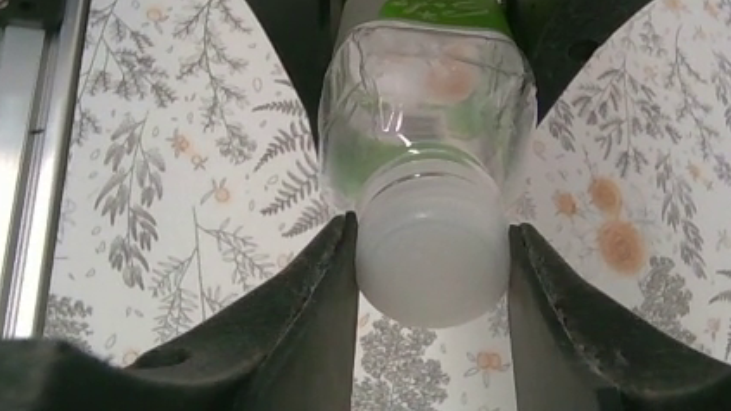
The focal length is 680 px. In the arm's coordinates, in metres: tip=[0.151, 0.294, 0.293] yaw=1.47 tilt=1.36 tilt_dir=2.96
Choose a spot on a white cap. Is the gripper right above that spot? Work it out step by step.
White cap: at (431, 256)
Going straight down, the gripper lands at: (436, 236)
Error right in the image: about -0.004 m
Error up in the image: about -0.007 m
Image right, in the arm's axes = (cos(yaw), sin(yaw)) = (cos(1.47), sin(1.47)) = (0.101, 0.995)
Image up, in the arm's axes = (-sin(yaw), cos(yaw)) = (-0.995, 0.101)
Move = error right * image right + error up * image up = -0.004 * (0.101, 0.995) + (-0.007) * (-0.995, 0.101) = (0.007, -0.005) m
New position = tip + move = (0.151, 0.294) + (0.007, -0.005) = (0.158, 0.289) m
Distance to move = sqrt(0.007^2 + (-0.005)^2) = 0.009 m
Lined up (within 0.02 m)? 0.009 < 0.02, so yes
